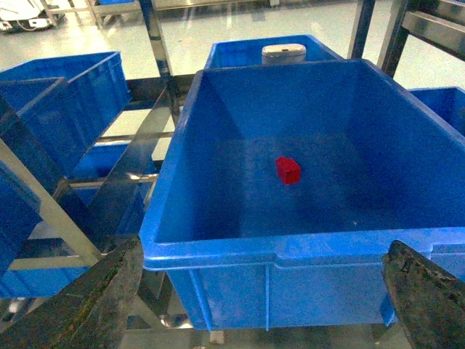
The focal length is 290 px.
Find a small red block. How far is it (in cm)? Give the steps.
Position in the image: (288, 169)
Edge pixels: (285, 158), (292, 183)
Span in pixels = sqrt((292 - 285)**2 + (183 - 158)**2) = 26 px
Real span ~ 5.2 cm
Depth = focal length * real span / span in pixels = 290 * 5.2 / 26 = 58.0 cm
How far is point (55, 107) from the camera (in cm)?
59.2
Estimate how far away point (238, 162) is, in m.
0.63
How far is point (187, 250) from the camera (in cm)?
23.6
